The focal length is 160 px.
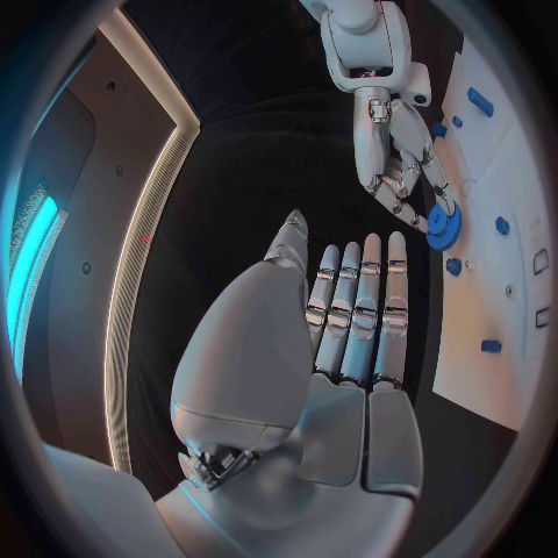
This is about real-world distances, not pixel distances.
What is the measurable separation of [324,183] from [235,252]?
0.45 metres

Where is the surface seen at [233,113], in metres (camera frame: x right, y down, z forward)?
(-0.420, -1.152, 1.058)

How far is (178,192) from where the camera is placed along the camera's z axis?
102.7 cm

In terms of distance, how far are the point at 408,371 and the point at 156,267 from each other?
141.1cm

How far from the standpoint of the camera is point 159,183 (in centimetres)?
103.8

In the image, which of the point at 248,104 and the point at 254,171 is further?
the point at 248,104

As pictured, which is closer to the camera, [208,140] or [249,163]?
[249,163]

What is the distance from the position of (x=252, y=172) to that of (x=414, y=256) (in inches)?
31.43

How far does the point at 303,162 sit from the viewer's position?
2.206 feet

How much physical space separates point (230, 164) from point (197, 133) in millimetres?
881

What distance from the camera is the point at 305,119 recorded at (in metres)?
0.74

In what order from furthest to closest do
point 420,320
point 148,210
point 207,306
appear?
point 148,210 → point 207,306 → point 420,320

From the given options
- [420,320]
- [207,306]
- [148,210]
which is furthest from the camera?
[148,210]

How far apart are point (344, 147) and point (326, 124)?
0.19m

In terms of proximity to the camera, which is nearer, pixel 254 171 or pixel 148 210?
pixel 254 171

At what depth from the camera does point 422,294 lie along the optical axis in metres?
0.41

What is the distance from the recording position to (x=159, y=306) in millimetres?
806

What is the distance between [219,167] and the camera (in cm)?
89.4

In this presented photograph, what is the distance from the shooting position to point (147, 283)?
92.2cm

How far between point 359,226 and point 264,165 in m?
0.54

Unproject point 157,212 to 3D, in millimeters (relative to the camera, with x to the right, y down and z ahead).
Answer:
(-1030, -447, 1042)

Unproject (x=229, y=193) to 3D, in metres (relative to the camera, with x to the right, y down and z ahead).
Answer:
(-0.281, -0.372, 0.791)

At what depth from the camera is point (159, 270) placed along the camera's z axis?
88.5 centimetres
